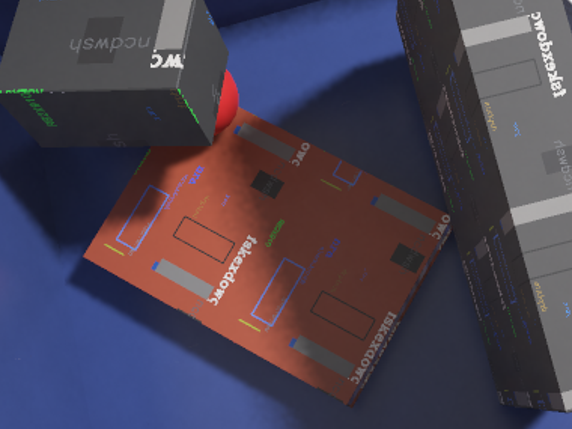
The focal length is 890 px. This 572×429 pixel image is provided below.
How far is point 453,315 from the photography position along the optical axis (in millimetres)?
653

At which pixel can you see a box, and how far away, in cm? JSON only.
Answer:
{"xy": [520, 145], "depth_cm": 45.1}

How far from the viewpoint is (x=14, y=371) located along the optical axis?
592 mm

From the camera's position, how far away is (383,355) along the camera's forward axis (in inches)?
25.79

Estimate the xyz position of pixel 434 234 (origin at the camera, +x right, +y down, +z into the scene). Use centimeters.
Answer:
(10.8, 1.4, 64.0)

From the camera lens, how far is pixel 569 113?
1.484 ft

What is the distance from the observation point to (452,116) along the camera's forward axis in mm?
542

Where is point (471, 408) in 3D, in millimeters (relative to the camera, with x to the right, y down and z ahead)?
(136, 142, 631)

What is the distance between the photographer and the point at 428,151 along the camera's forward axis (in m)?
0.693

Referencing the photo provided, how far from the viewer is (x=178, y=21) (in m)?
0.579

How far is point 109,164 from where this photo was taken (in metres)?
0.742

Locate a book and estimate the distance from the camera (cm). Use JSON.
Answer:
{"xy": [276, 249], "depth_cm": 66.0}
